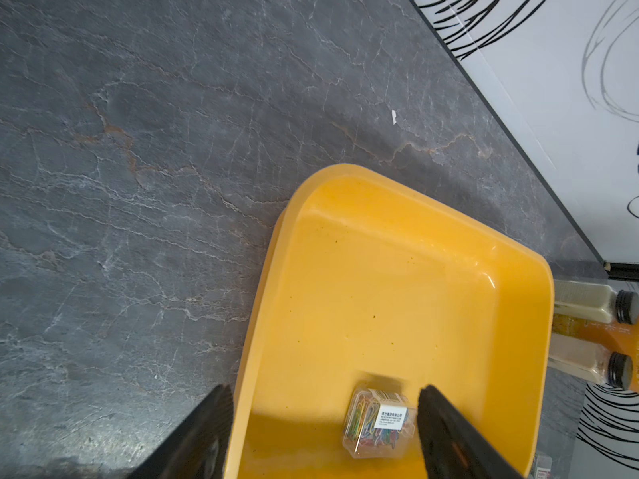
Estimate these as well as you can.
distance from camera to the surface at <393, 53> (cm)? Number only. 29.0
distance from camera to the surface at <440, 298> (cm)? Number only. 31.7
distance from camera to the surface at <164, 26> (cm)? Number only. 19.3
distance from camera to the surface at <219, 428> (cm)? Number only. 8.3
distance from camera to the surface at <283, 459> (cm)? Number only. 22.6
distance from camera to the surface at <88, 266> (cm)? Number only. 17.5
